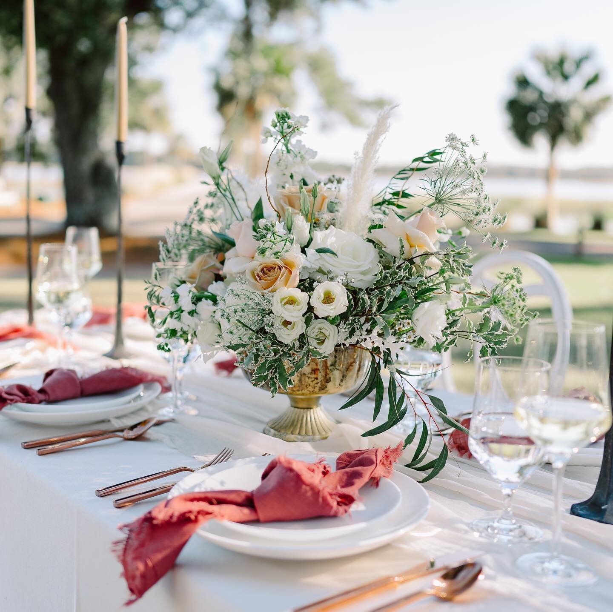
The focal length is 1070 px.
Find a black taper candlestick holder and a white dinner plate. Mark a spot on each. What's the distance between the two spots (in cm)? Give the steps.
Black taper candlestick holder: at (29, 211), depth: about 231.0 cm
White dinner plate: at (314, 547), depth: about 101.3 cm
Offset in the image plane: about 74.7 cm
Depth offset = 231.0 - 101.3 = 129.7 cm
Straight-line distance = sqrt(offset in the image plane^2 + depth offset^2) = sqrt(74.7^2 + 129.7^2) = 149.7 cm
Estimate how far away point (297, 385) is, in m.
1.377
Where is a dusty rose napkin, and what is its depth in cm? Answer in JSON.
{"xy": [244, 506], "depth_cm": 107.9}
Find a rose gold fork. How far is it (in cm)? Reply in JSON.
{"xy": [158, 489], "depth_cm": 119.1}
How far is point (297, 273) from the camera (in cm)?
127.2
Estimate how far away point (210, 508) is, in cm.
104.9
